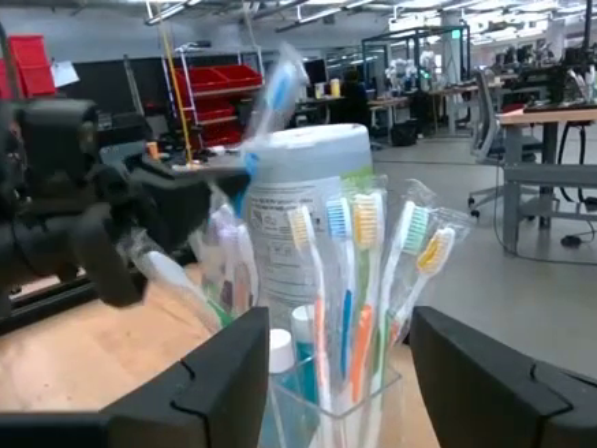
A curtain drawn across the picture starting from the right side would cover which first, the white cap @ (282, 361) or the toothbrush @ (433, 258)?
the toothbrush
If the photo is flipped horizontally, on which side of the toothbrush @ (433, 258) would the white cap @ (282, 361) appear: right or left?
right
